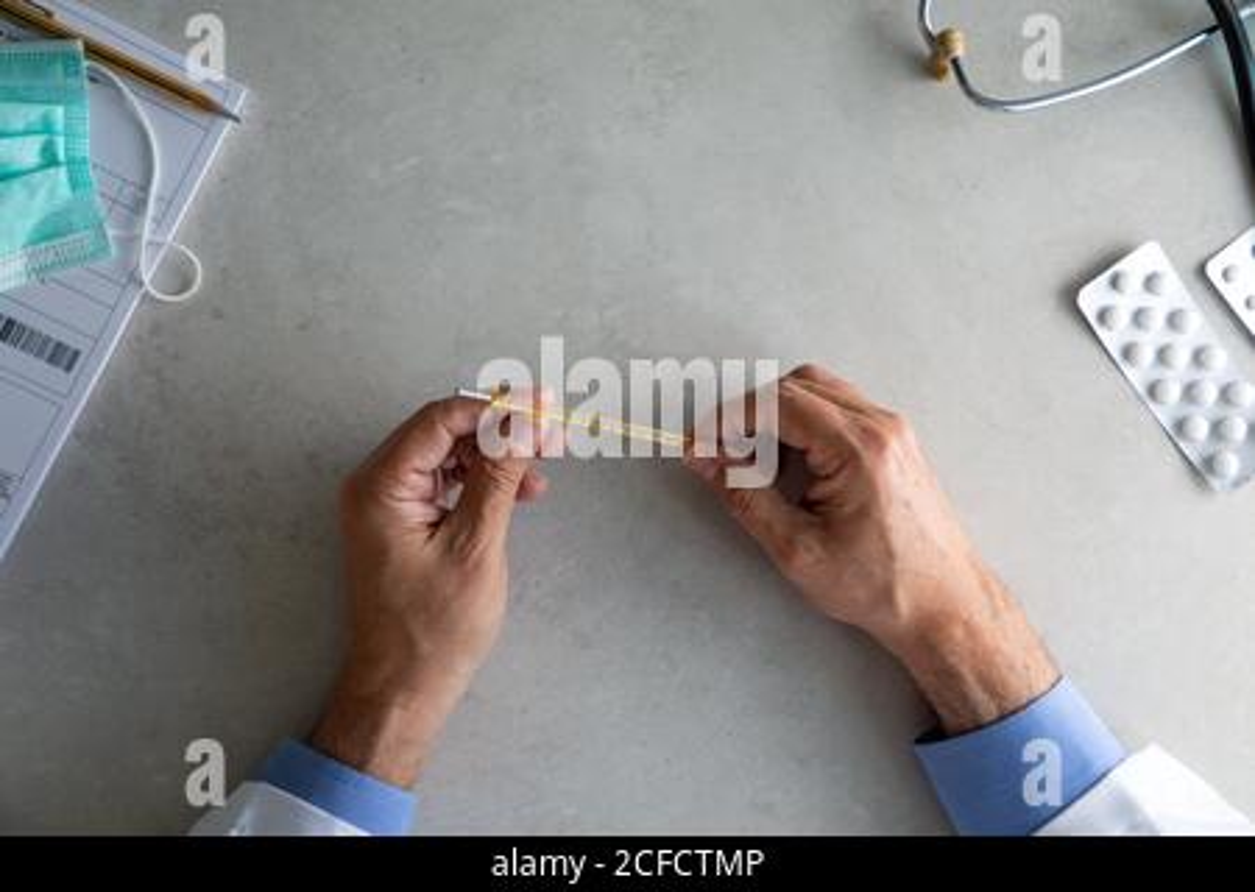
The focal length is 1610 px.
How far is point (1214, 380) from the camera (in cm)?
75.0
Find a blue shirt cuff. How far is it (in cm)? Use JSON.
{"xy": [1022, 765], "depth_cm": 70.0}
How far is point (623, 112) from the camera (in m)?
0.755
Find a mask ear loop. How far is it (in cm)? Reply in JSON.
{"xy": [151, 204], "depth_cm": 74.2}
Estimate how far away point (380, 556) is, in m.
0.695
